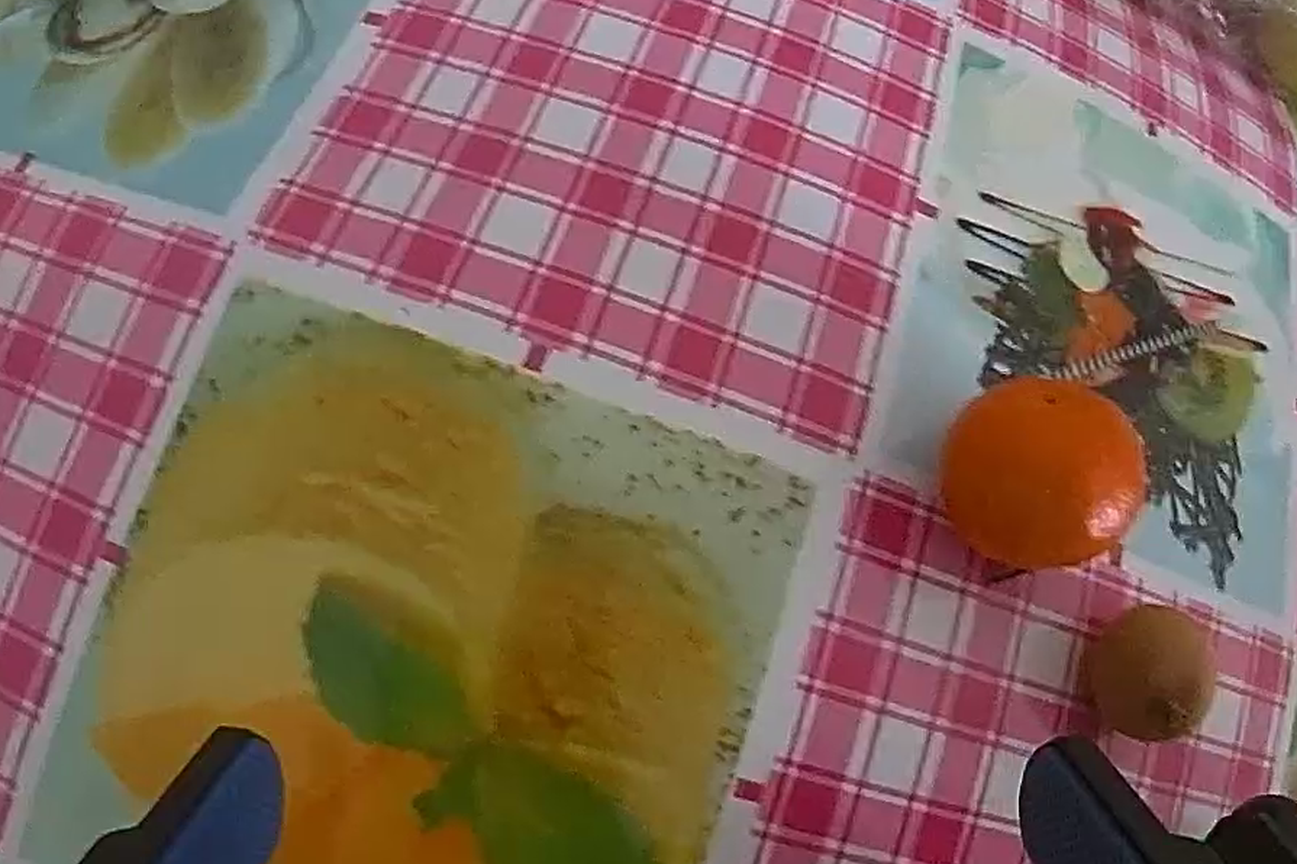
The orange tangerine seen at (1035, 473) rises 3.0 cm from the work surface.
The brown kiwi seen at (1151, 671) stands 2.2 cm high.
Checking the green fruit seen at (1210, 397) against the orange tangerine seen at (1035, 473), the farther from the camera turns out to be the green fruit.
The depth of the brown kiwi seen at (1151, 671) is 13.9 cm.
